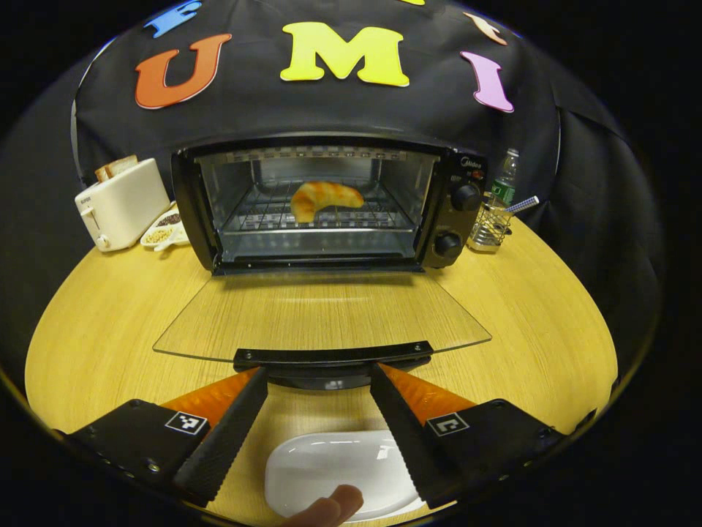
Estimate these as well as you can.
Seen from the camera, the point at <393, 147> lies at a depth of 19 cm.
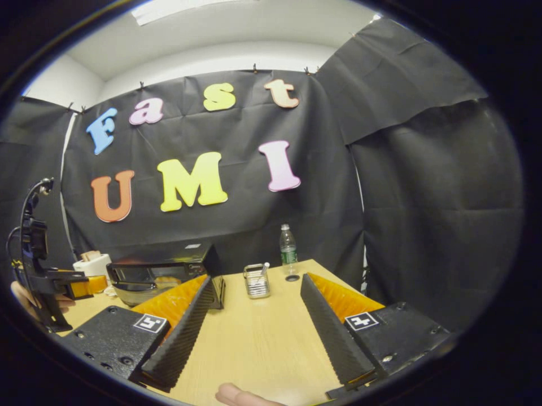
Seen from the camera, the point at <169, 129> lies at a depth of 83 cm.
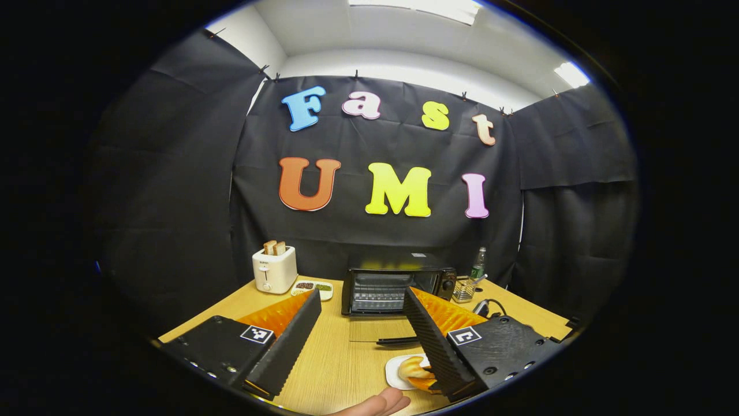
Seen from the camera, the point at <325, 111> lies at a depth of 85 cm.
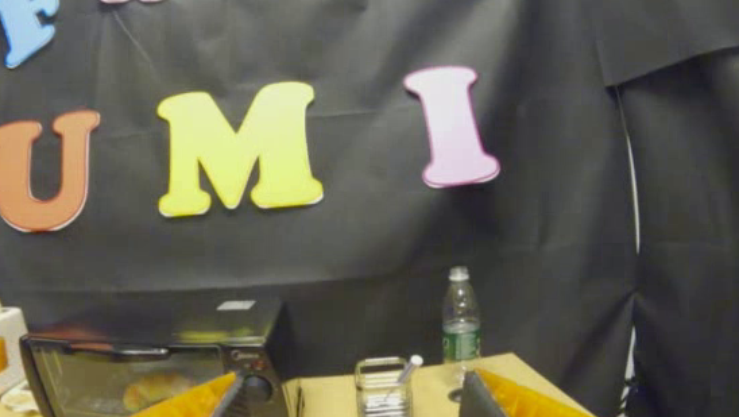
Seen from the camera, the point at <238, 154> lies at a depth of 89 cm.
